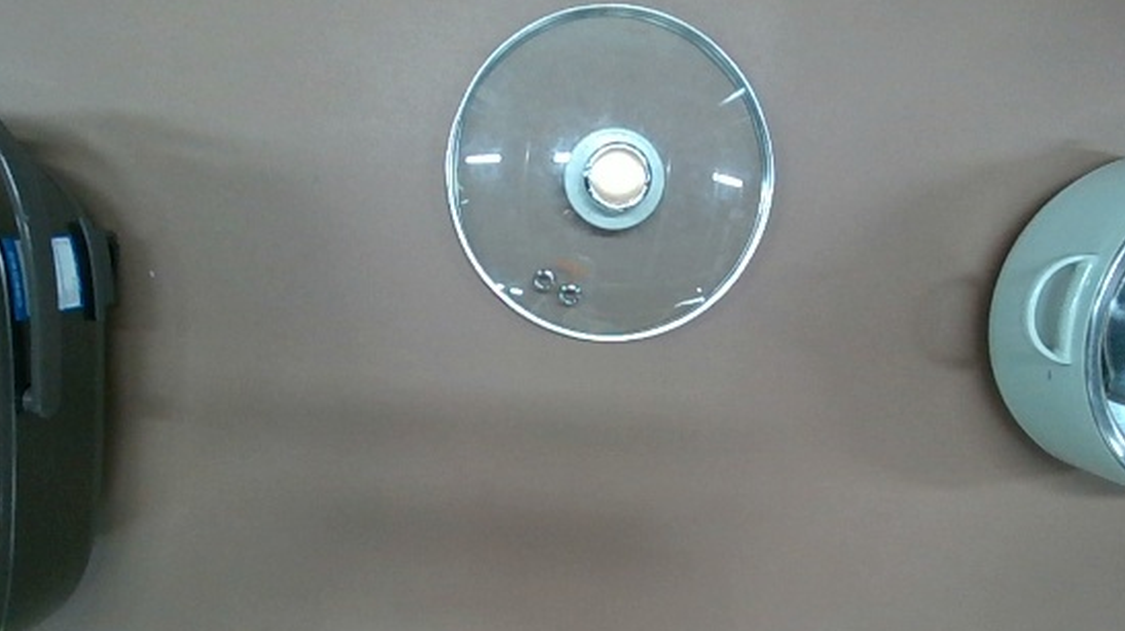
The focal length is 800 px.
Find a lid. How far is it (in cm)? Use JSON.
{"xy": [611, 167], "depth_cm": 55.6}
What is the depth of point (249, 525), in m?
0.618
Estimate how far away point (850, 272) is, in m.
0.617
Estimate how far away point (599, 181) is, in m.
0.557
